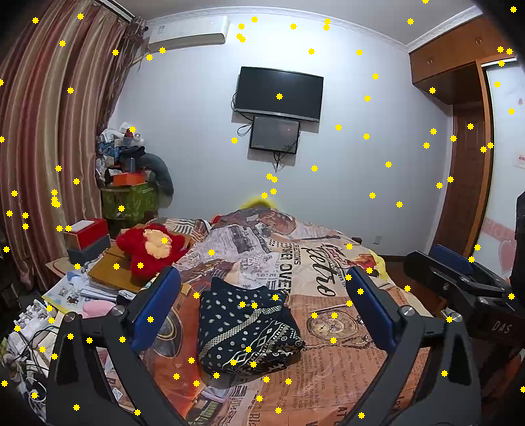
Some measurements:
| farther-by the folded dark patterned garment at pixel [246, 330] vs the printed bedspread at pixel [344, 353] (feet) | 0.2 |
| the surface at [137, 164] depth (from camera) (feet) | 4.7 |
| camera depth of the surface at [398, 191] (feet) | 5.8 |
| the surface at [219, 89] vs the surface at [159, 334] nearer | surface at [159, 334] |
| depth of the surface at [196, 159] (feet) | 5.7 |
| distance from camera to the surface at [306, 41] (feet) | 4.6 |
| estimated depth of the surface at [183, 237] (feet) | 2.6 |
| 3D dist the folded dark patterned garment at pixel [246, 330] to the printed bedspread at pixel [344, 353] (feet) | 0.7 |
